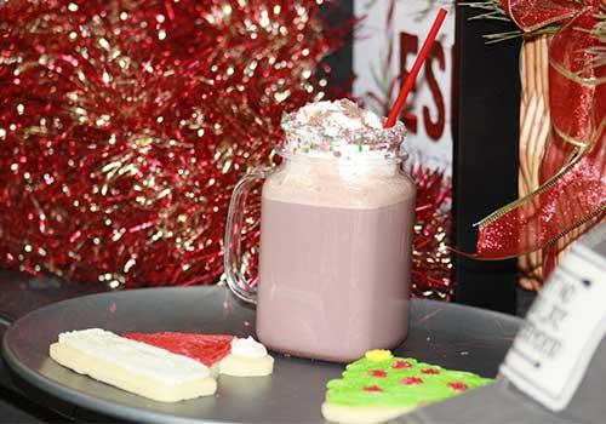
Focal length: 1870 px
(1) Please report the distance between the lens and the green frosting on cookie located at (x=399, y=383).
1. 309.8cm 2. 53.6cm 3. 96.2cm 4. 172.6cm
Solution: 3
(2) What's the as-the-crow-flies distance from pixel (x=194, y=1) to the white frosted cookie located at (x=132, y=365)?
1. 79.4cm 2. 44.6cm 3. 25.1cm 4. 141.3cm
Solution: 2
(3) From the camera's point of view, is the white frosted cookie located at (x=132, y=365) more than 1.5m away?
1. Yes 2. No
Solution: 2
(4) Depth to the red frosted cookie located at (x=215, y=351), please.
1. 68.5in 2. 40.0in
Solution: 2
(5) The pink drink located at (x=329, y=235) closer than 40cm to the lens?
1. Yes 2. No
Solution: 2
